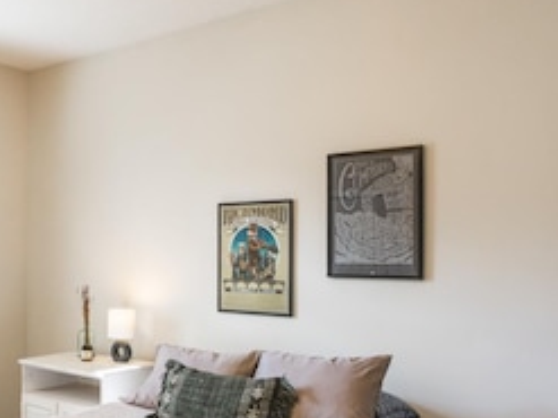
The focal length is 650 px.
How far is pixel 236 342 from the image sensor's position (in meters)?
3.72

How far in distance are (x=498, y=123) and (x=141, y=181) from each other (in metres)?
2.20

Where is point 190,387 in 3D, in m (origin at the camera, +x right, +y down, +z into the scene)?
(-0.42, 0.84, 2.96)

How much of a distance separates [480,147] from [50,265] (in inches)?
121

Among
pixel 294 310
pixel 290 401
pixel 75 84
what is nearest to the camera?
pixel 290 401

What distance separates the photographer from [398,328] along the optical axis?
10.6 feet

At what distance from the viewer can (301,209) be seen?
11.7ft

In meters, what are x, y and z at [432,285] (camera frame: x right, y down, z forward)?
(0.70, 0.37, 3.15)

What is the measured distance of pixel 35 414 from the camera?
3849mm

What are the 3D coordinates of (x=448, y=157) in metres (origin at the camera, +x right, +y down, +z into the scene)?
(0.76, -0.22, 3.16)

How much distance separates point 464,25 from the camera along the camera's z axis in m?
3.18

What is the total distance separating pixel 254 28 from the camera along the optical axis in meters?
3.79

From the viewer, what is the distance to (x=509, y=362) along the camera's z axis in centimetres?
294

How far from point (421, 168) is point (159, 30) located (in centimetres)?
189

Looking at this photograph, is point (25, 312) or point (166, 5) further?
point (25, 312)

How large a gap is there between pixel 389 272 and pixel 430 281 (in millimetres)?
193

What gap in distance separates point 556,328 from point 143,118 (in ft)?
8.84

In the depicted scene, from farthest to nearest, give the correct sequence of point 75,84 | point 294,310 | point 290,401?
point 75,84, point 294,310, point 290,401

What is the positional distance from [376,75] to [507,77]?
0.62m

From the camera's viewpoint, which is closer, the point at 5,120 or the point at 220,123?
the point at 220,123

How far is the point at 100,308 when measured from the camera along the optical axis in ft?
14.3

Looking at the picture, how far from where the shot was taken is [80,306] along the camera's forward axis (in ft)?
14.6

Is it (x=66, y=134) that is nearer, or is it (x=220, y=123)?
(x=220, y=123)
